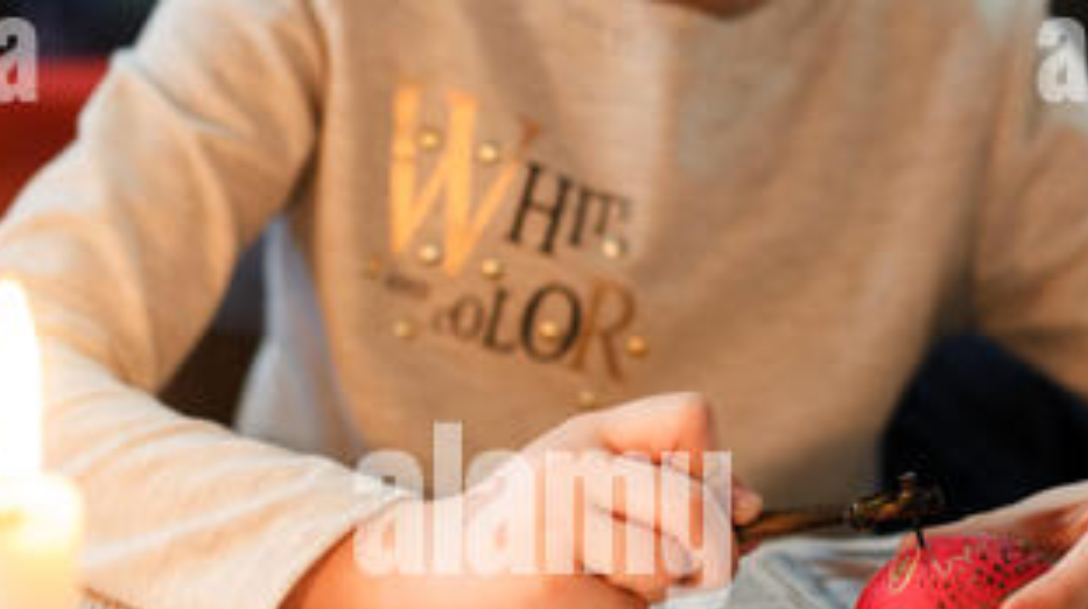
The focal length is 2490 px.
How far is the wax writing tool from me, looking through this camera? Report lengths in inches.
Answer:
The camera sees the wax writing tool at a depth of 24.2 inches.
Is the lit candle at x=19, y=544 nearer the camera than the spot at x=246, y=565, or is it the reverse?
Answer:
Of the lit candle at x=19, y=544 and the spot at x=246, y=565, the one in front from the camera's view is the lit candle at x=19, y=544.
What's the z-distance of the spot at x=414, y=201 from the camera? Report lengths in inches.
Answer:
The spot at x=414, y=201 is at a depth of 31.7 inches.
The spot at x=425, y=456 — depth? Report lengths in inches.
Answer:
The z-distance from the camera to the spot at x=425, y=456 is 32.5 inches.
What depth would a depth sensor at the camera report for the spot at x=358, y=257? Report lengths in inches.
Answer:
Seen from the camera, the spot at x=358, y=257 lies at a depth of 31.9 inches.
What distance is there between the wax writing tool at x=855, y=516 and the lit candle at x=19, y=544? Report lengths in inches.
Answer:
Taking depth into account, the wax writing tool at x=855, y=516 and the lit candle at x=19, y=544 are 9.2 inches apart.
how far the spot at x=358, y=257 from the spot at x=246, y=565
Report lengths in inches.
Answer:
Measured point to point, the spot at x=358, y=257 and the spot at x=246, y=565 are 7.6 inches apart.
